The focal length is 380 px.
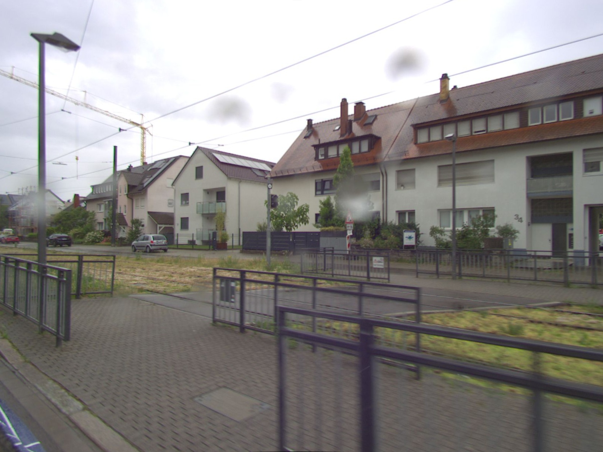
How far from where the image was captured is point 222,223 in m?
33.4

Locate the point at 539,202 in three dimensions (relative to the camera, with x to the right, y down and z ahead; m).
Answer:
(13.74, -1.34, 21.80)

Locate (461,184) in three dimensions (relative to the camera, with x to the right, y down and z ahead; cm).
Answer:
(996, -253, 2345)

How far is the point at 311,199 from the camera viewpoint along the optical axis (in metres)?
31.1

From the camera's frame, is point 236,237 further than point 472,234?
Yes

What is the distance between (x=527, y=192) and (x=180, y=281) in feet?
62.6

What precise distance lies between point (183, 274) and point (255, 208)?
91.1 ft

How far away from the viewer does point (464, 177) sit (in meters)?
23.4

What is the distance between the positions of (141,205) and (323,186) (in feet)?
98.8

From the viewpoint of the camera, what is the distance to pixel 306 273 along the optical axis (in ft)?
46.2

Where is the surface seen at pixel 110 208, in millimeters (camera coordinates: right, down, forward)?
(-24383, -2200, 47804)

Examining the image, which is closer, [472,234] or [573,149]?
[573,149]

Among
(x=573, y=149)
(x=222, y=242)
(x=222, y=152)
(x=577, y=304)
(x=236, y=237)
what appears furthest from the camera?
(x=222, y=152)

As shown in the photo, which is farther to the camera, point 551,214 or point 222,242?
point 222,242

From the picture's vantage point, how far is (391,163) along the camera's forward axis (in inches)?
1038

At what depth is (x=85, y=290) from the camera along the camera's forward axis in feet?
30.6

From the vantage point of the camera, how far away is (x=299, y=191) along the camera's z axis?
3212cm

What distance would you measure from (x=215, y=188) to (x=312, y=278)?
2965 cm

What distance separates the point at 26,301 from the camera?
743 centimetres

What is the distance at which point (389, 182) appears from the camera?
86.9 ft

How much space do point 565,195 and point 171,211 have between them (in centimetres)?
4469

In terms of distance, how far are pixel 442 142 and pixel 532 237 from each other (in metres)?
7.67

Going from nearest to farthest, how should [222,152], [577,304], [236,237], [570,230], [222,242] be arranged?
1. [577,304]
2. [570,230]
3. [222,242]
4. [236,237]
5. [222,152]
